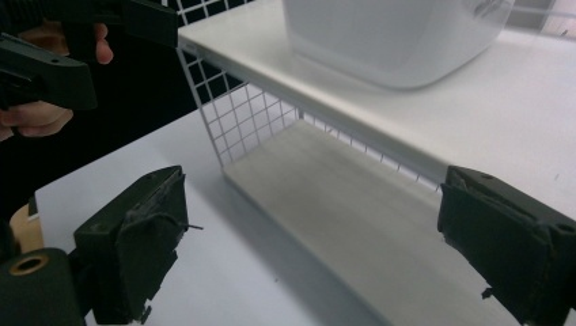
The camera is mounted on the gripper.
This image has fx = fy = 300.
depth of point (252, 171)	403 mm
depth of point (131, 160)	478 mm
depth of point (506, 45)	187 mm
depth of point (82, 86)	130 mm
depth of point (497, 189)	76 mm
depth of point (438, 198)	332 mm
